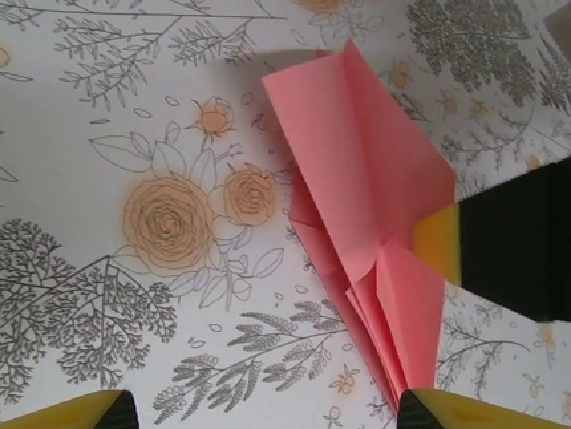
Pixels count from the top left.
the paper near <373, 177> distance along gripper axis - 0.164 meters
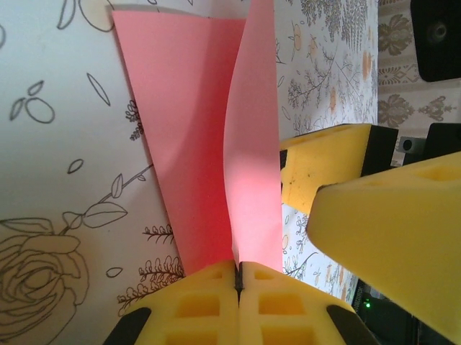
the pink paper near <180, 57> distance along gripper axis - 0.027 meters
